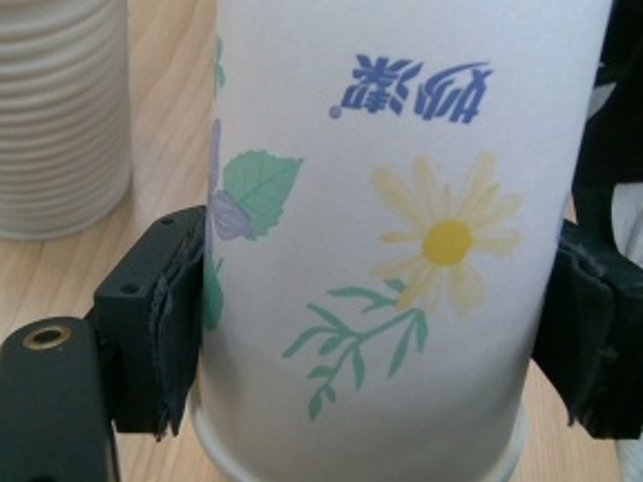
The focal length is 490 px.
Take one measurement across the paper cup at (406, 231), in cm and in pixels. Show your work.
True size ≈ 5.3 cm
Endpoints: (209, 219), (557, 241)
Apparent size = √((557 - 209)² + (241 - 219)²) = 349 px
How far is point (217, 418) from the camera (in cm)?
8.5
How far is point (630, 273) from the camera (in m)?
0.073
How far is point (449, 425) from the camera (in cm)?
7.5
